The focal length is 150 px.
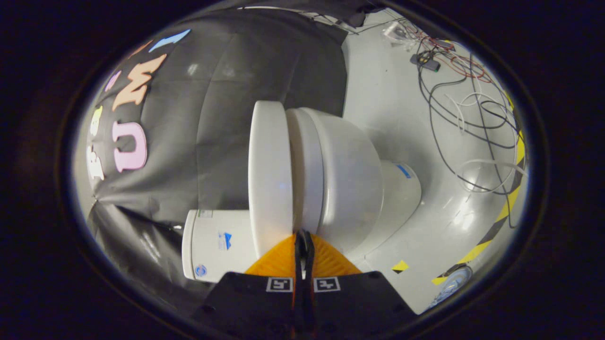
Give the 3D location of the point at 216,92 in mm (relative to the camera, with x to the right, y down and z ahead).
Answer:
(-372, -401, 472)

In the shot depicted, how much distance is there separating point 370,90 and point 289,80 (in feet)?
1.189

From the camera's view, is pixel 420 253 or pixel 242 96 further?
pixel 242 96

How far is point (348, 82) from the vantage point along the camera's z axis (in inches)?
26.10

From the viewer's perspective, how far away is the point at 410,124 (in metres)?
0.399

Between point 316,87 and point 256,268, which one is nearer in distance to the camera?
point 256,268

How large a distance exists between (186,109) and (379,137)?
0.811m

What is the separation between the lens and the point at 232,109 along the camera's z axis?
539 millimetres

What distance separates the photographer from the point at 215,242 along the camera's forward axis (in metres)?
0.403

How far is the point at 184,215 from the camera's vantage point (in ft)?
2.141

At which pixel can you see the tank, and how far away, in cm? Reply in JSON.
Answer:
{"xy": [215, 246], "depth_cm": 38.9}

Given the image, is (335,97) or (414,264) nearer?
(414,264)

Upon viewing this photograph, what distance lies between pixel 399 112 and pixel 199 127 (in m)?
0.792

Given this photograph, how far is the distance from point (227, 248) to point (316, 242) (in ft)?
1.396

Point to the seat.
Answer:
(305,170)

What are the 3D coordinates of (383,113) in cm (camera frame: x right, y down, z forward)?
(29.8, -27.8, 49.9)

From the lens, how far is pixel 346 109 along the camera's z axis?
27.81 inches

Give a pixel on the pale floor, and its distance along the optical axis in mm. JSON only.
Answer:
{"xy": [387, 85], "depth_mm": 455}

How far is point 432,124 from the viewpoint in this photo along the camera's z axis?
327 mm

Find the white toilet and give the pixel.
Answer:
[350,179]

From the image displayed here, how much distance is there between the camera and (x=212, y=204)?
70.6 cm
